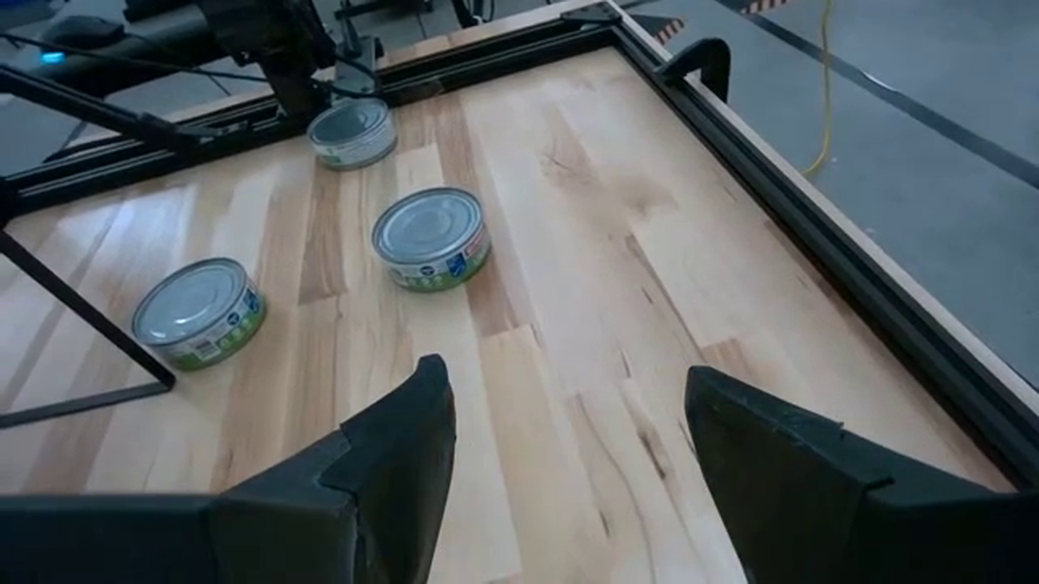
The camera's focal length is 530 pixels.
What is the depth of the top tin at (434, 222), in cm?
39.2
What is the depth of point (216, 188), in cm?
55.9
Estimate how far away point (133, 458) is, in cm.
34.0
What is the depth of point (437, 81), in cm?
60.5
